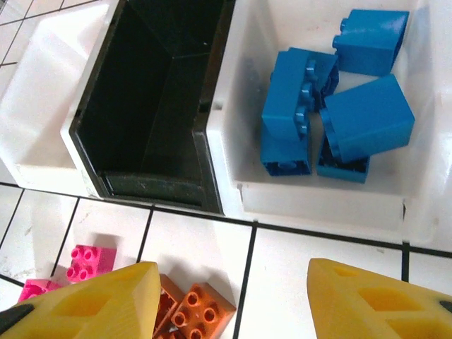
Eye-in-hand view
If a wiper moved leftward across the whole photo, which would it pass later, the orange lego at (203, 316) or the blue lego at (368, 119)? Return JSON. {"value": "the orange lego"}
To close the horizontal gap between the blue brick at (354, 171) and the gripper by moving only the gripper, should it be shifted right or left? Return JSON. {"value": "right"}
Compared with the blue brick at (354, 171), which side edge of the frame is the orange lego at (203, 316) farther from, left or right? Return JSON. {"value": "right"}
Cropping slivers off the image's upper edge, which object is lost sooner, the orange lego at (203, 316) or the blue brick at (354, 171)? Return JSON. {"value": "the blue brick"}
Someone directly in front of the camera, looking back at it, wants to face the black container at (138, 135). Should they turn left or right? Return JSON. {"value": "right"}
